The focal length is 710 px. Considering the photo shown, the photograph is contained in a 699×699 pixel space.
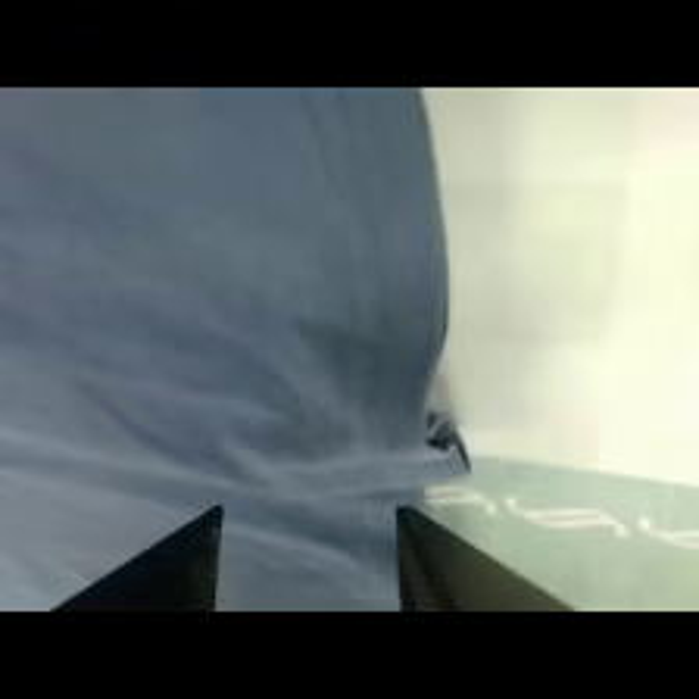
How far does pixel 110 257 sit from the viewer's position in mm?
210

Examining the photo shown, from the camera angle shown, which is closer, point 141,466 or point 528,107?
point 528,107

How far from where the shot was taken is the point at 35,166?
0.197 m

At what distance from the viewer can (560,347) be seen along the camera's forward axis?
178 millimetres

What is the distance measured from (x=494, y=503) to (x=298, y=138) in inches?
5.07

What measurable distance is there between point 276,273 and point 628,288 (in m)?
0.087

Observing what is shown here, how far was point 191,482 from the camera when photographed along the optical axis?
27.6 cm

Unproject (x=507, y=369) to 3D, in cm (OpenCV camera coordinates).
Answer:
(5.4, -0.5, 18.9)

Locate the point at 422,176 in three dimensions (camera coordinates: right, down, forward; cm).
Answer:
(2.7, -4.7, 16.0)

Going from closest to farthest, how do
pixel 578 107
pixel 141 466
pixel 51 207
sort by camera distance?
pixel 578 107 → pixel 51 207 → pixel 141 466

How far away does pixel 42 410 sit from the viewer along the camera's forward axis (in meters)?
0.285

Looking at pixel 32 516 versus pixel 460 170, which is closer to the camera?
pixel 460 170

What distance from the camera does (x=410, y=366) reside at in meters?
0.199

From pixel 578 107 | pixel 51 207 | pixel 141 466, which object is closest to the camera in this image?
pixel 578 107

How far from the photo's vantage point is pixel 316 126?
0.526ft

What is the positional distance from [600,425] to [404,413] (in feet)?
0.176

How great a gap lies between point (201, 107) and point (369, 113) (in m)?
0.041

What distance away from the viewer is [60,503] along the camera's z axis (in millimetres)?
327

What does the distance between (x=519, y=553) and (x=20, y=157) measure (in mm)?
196

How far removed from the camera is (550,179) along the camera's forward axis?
150 millimetres

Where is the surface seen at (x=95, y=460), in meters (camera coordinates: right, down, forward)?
(-0.085, 0.030, 0.293)

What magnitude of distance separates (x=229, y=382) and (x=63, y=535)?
163 millimetres

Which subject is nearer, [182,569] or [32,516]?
[182,569]
